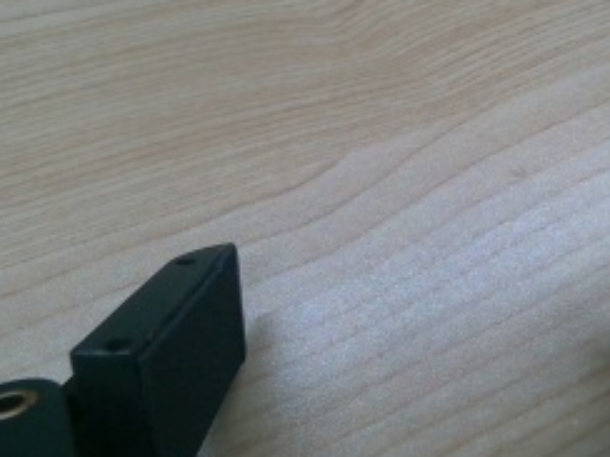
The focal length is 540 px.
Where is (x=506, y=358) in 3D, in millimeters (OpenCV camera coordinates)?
(41, 26, 105)

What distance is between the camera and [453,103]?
138mm

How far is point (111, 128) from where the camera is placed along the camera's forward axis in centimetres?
14.6

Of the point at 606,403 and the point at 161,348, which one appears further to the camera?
the point at 606,403

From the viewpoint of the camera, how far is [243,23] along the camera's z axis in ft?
0.522

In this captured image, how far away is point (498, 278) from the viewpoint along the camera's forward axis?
113 mm

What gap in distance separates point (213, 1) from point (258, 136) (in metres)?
0.052

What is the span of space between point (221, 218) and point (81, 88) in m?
0.057

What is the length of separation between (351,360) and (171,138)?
0.238 feet

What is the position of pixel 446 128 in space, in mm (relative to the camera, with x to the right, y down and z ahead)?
(36, -25, 134)

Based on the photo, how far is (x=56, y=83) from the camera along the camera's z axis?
0.155m

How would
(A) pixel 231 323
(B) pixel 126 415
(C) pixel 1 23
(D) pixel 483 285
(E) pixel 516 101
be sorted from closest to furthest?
1. (B) pixel 126 415
2. (A) pixel 231 323
3. (D) pixel 483 285
4. (E) pixel 516 101
5. (C) pixel 1 23

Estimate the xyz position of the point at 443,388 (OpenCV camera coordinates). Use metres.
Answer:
(0.027, 0.032, 0.104)

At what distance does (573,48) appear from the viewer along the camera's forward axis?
142 millimetres

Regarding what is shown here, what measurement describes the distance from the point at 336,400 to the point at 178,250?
4.9 cm

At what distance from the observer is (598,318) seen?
10.6cm

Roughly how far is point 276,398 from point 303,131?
0.216 ft

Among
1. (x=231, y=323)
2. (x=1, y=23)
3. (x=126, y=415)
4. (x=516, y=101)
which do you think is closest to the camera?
(x=126, y=415)

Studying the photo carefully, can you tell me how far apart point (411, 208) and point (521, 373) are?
1.73 inches

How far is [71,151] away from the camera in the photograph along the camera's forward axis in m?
0.144

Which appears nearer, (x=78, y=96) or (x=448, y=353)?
(x=448, y=353)

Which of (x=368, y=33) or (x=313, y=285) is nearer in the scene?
(x=313, y=285)

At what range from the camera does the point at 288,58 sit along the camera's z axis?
151 millimetres
